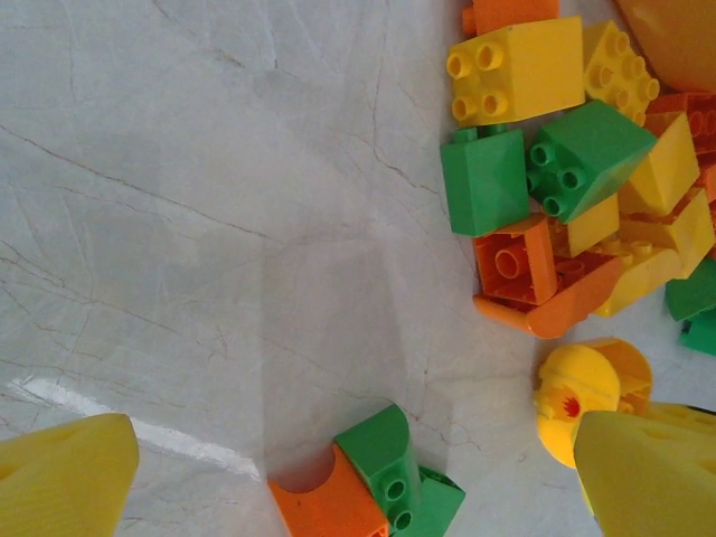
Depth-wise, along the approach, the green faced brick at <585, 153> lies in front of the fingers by 105 millimetres.
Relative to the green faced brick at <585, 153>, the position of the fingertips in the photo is lower.
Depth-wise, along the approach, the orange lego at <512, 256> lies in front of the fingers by 99 millimetres.
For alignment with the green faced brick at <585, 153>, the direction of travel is right.
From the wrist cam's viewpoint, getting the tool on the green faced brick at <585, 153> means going up.
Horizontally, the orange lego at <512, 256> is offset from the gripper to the right.
